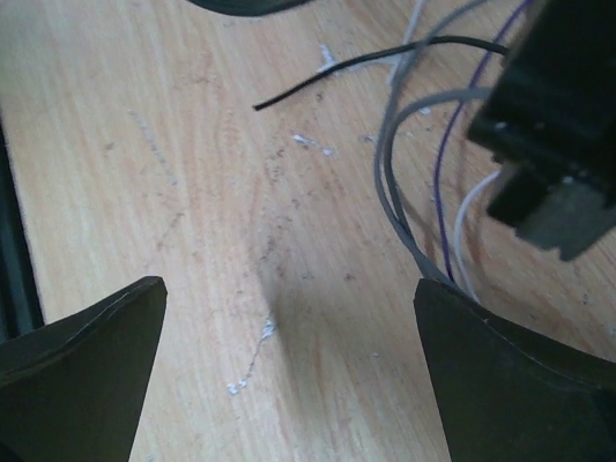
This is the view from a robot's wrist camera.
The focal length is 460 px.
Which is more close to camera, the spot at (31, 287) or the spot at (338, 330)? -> the spot at (338, 330)
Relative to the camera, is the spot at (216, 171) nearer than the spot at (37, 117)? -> yes
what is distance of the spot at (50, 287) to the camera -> 22.9 centimeters
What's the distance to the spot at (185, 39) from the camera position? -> 22.5 centimeters
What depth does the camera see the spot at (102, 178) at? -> 22.9 centimeters
